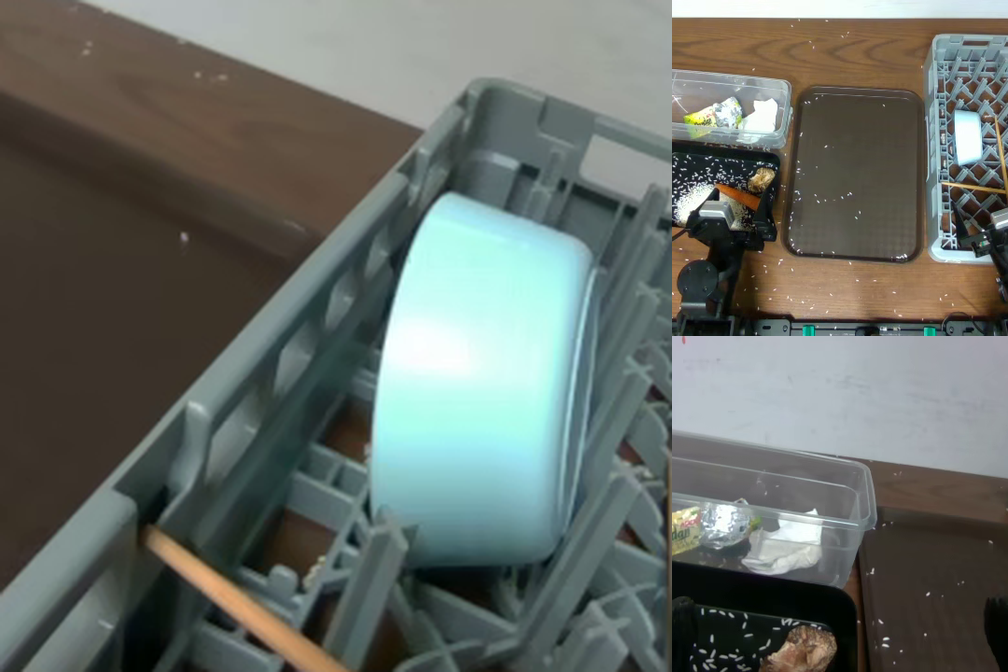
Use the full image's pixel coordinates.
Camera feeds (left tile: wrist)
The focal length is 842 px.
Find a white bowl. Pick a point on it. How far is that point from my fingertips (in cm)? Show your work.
Where the fingertips would meet: at (398, 528), depth ≈ 9.5 cm
White bowl: at (484, 381), depth ≈ 21.8 cm
Forward = object depth − fingertip depth = 21.8 − 9.5 = 12.3 cm
Right of the fingertips ≈ 2.2 cm
Down from the fingertips ≈ 0.7 cm
Distance = √(forward² + right² + down²) = √(12.3² + 2.2² + 0.7²) = 12.5 cm
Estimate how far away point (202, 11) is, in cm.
65.5
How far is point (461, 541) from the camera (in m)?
0.229
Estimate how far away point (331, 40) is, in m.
0.634
